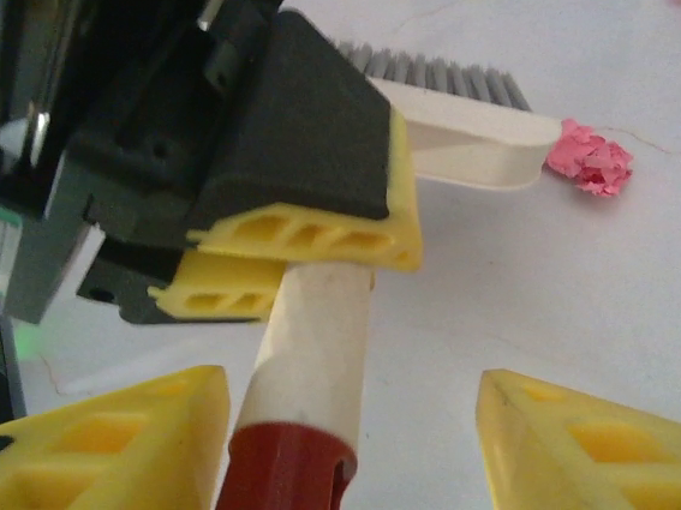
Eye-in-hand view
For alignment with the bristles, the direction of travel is right.
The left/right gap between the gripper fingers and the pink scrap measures 0.130 metres right.
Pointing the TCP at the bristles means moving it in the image up.
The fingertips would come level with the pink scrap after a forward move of 0.180 metres.
